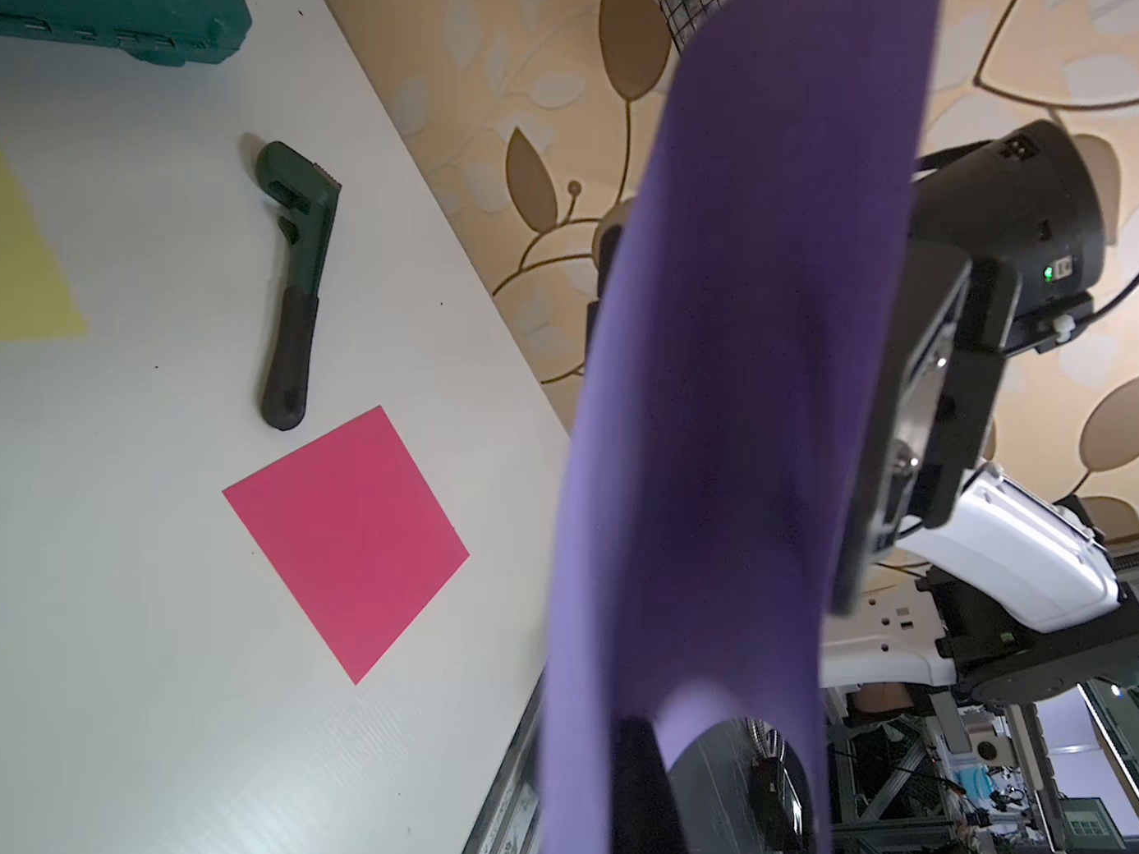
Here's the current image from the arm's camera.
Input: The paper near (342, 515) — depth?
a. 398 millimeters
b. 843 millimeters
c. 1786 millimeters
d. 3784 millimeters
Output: a
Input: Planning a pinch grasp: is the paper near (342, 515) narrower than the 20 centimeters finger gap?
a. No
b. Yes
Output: b
